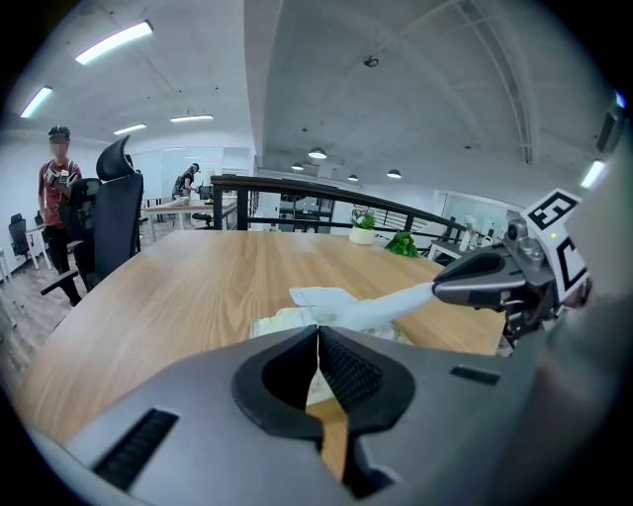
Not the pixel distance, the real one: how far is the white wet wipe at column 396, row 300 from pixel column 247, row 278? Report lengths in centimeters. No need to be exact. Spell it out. Thirty centimetres.
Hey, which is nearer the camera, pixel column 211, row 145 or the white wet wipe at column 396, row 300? The white wet wipe at column 396, row 300.
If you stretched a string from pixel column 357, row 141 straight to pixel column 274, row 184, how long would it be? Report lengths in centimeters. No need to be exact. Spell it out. Five hundred twenty-three centimetres.
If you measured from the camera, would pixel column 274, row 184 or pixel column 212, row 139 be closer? Pixel column 274, row 184.
